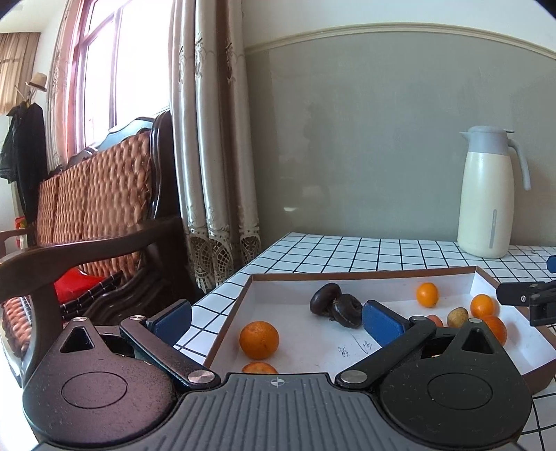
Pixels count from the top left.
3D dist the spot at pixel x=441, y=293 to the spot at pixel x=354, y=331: 15.0 cm
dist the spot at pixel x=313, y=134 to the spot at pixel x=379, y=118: 17.8 cm
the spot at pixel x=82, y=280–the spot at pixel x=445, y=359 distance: 100.0 cm
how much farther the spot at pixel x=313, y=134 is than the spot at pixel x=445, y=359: 57.0 cm
